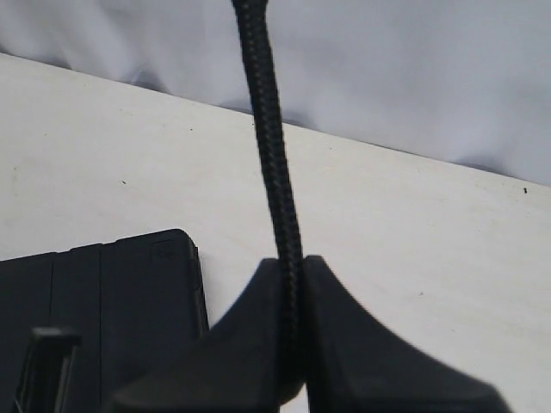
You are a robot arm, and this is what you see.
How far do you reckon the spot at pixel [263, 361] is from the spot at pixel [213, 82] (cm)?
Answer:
Around 46.5 cm.
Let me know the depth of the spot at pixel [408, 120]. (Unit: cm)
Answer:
Around 45.6 cm.
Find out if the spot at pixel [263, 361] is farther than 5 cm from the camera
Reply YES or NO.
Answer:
YES.
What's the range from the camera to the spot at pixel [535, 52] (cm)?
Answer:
Around 34.6 cm.
